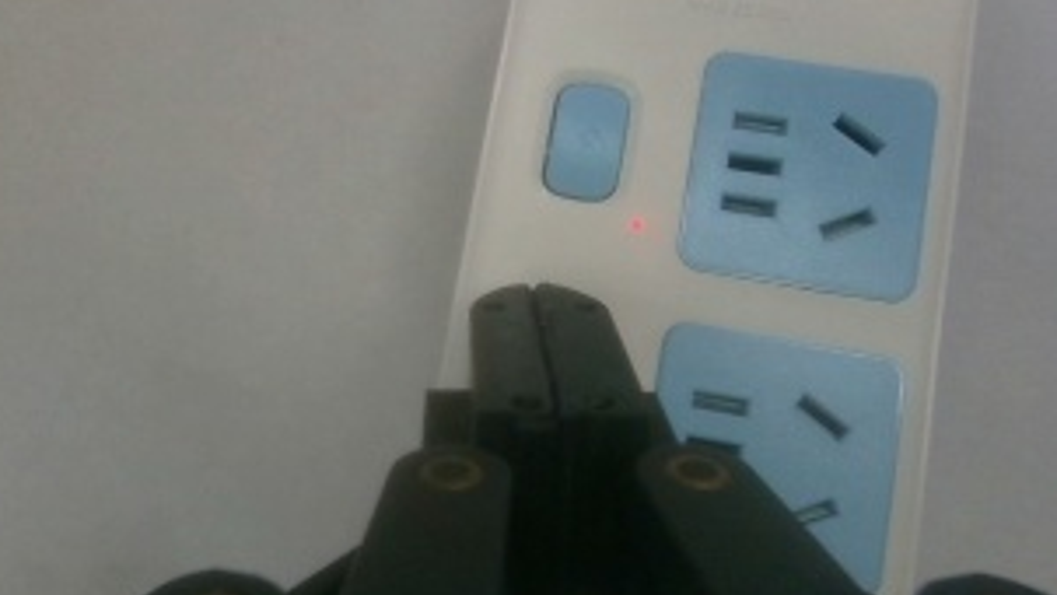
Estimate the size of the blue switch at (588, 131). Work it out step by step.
Real size ≈ 1.7 cm
Opposite edges: (577, 196), (597, 85)
Size in pixels = sqrt((597 - 577)^2 + (196 - 85)^2) = 113 px
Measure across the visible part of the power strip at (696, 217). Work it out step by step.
Real size ≈ 6.9 cm
Opposite edges: (476, 193), (945, 246)
Size in pixels = sqrt((945 - 476)^2 + (246 - 193)^2) = 472 px
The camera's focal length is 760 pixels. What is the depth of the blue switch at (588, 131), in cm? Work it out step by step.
Distance from the camera = focal length * real size / size in pixels = 760 * 1.7 / 113 = 11.4 cm
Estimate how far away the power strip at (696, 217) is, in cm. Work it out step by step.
Distance from the camera = focal length * real size / size in pixels = 760 * 6.9 / 472 = 11.1 cm
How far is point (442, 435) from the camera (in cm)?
8.3
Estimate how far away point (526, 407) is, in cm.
7.7
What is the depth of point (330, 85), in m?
0.149
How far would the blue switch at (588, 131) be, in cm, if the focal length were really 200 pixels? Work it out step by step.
Distance from the camera = focal length * real size / size in pixels = 200 * 1.7 / 113 = 3.0 cm
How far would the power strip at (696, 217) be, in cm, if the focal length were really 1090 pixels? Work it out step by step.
Distance from the camera = focal length * real size / size in pixels = 1090 * 6.9 / 472 = 15.9 cm
